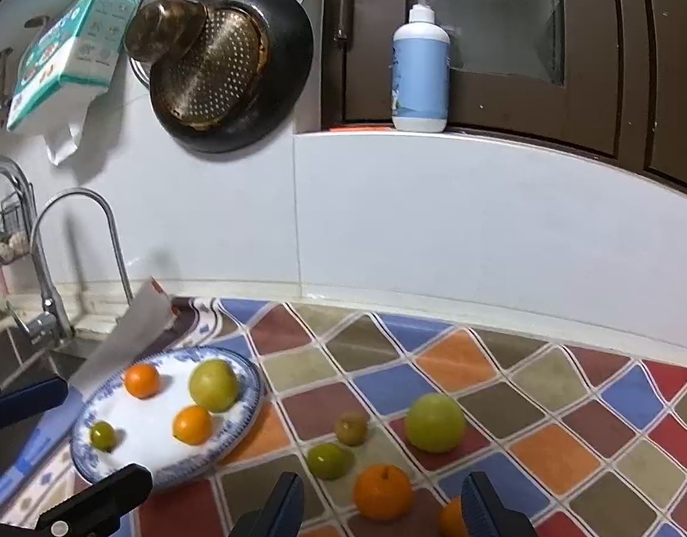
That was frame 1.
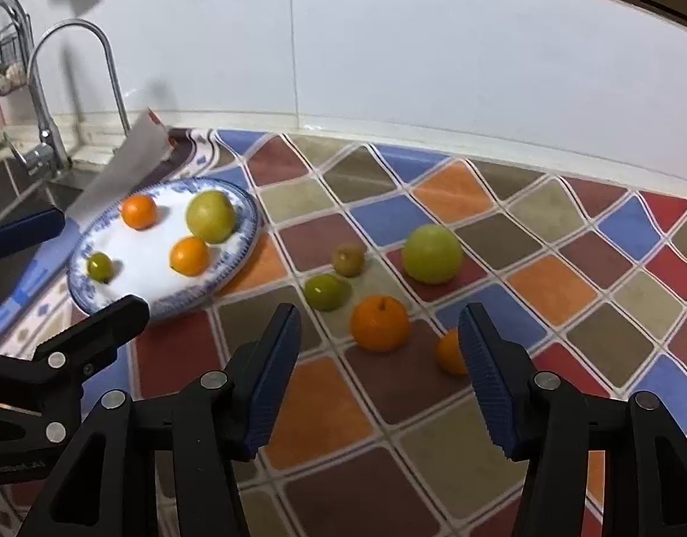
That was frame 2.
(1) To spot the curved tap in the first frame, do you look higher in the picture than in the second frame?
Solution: no
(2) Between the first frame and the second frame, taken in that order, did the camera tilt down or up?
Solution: down
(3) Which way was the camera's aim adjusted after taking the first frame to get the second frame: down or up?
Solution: down
